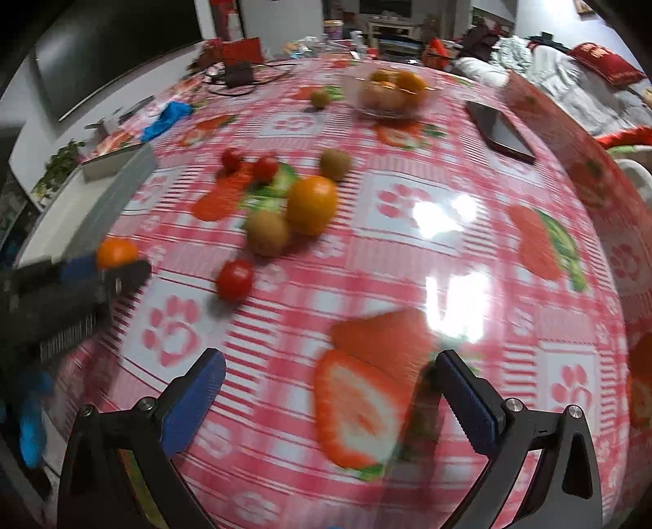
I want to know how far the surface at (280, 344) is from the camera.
4.7 inches.
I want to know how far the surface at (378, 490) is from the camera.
3.1 inches.
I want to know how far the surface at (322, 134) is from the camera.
8.7 inches.
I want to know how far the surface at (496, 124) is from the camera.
9.3 inches.
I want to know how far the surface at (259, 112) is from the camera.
10.6 inches.
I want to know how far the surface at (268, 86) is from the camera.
13.5 inches.
